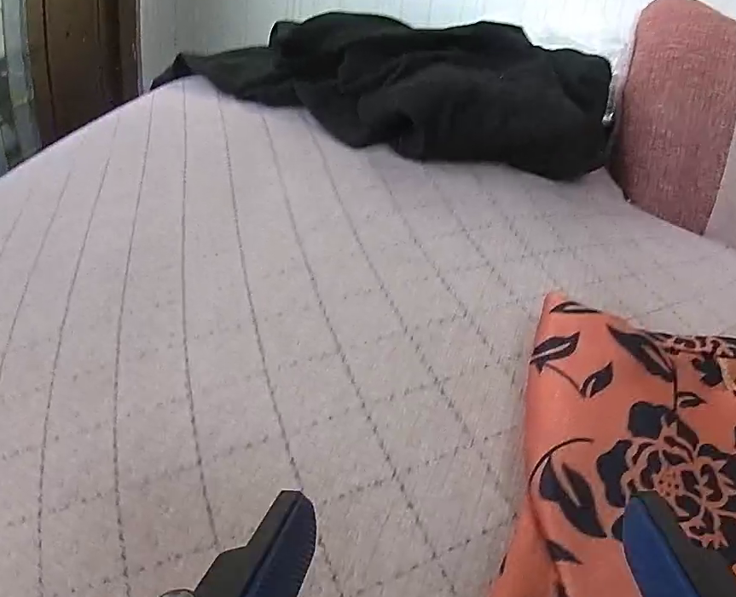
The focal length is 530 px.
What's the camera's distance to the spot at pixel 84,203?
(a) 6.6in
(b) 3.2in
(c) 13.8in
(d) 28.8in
(c) 13.8in
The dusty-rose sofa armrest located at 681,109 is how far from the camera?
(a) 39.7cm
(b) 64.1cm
(a) 39.7cm
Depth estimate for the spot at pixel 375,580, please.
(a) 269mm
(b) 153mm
(b) 153mm
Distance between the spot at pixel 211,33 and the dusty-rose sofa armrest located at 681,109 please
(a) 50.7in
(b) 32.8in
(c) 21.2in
(b) 32.8in
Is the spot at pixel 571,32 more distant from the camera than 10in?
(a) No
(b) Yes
(b) Yes
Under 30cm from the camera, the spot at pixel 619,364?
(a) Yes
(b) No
(a) Yes
